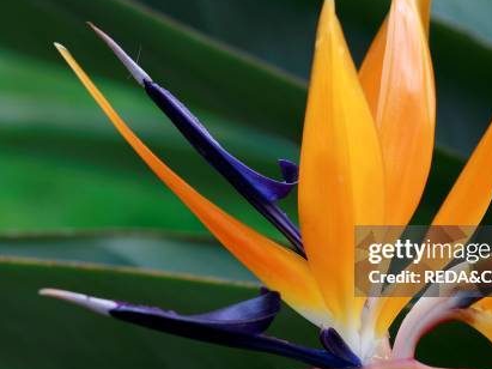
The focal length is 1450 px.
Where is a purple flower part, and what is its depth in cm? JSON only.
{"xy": [232, 330], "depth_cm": 40.9}
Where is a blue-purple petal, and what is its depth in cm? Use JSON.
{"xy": [234, 165], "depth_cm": 42.8}
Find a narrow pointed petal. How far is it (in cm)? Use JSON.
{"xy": [338, 169], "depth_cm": 40.5}
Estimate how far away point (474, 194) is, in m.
0.421
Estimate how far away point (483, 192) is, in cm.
42.0
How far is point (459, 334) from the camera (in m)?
0.541
